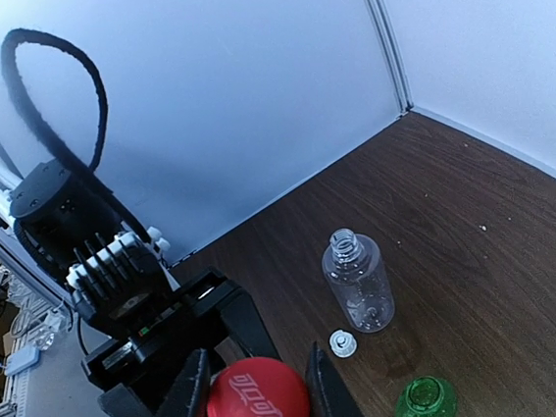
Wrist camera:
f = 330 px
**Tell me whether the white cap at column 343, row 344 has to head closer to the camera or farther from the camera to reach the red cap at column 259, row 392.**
closer

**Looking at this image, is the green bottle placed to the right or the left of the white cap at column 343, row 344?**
right

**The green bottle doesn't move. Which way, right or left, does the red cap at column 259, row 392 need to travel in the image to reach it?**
right

